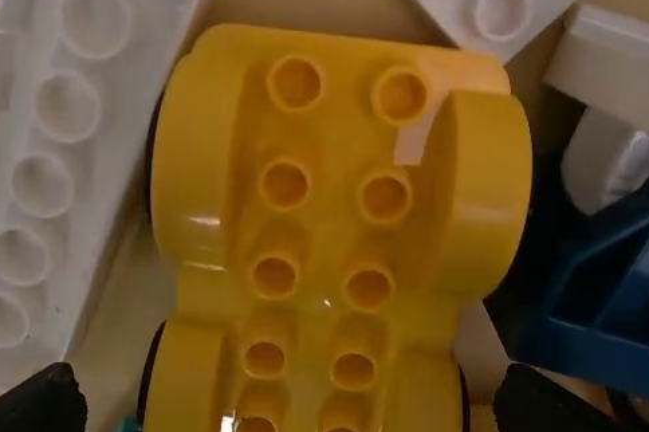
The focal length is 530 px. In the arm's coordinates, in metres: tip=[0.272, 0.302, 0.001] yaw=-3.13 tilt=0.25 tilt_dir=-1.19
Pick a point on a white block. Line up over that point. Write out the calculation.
White block: at (43, 148)
Going straight down, the gripper lands at: (288, 379)
Gap right in the image ≈ -0.050 m
Gap up in the image ≈ 0.043 m
Image right, in the arm's axes = (cos(yaw), sin(yaw)) = (cos(-3.13), sin(-3.13)) = (-1.000, -0.012)
Image up, in the arm's axes = (-sin(yaw), cos(yaw)) = (0.012, -1.000)
Move = gap right × image right + gap up × image up = -0.050 × (-1.000, -0.012) + 0.043 × (0.012, -1.000) = (0.051, -0.042) m
New position = tip + move = (0.272, 0.302) + (0.051, -0.042) = (0.323, 0.260) m
Distance to move = √(0.051² + (-0.042)²) = 0.066 m
Lined up before moving (within 0.02 m)? 0.066 ≥ 0.02, so no
